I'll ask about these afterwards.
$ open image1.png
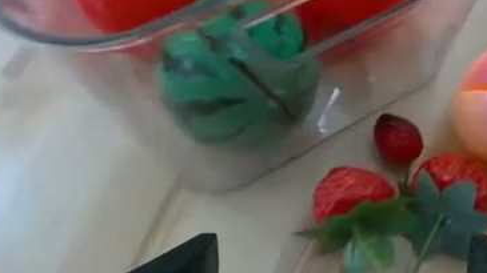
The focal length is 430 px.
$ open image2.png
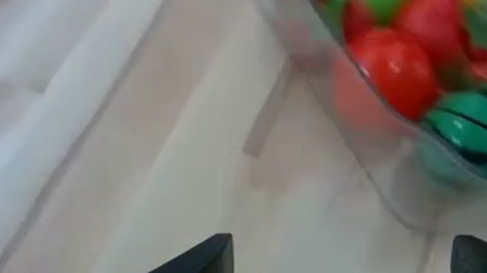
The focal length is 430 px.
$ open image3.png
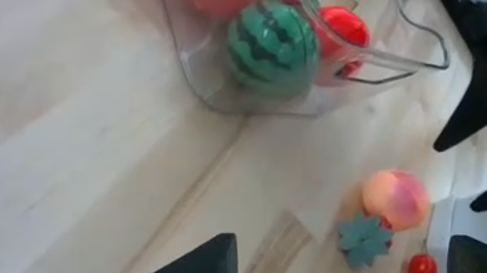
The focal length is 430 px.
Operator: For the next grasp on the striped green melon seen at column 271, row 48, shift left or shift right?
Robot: Going by the photo, left.
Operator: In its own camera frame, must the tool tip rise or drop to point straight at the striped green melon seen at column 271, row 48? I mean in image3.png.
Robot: Should be up.
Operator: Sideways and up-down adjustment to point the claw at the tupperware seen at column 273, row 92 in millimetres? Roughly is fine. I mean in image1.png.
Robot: Needs 22 millimeters to the left and 30 millimeters up to point at the tupperware seen at column 273, row 92.
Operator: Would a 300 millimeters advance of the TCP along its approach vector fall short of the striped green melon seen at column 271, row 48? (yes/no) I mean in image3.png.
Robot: no
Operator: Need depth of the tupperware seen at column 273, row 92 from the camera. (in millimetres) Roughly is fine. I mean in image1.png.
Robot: 163 millimeters from the camera.
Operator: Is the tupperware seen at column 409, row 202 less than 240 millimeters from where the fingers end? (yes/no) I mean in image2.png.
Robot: yes
